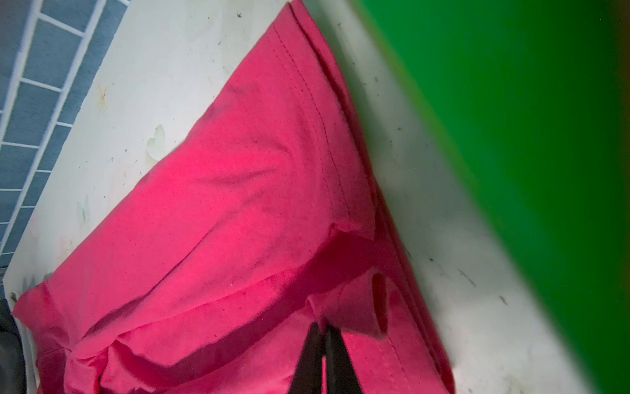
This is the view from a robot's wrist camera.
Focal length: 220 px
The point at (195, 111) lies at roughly 18.9 cm from the camera.
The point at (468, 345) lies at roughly 10.2 cm from the camera.
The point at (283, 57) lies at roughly 13.1 cm from the camera.
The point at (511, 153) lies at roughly 9.4 cm from the camera.
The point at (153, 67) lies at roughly 21.7 cm from the camera.
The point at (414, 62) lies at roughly 10.9 cm from the camera.
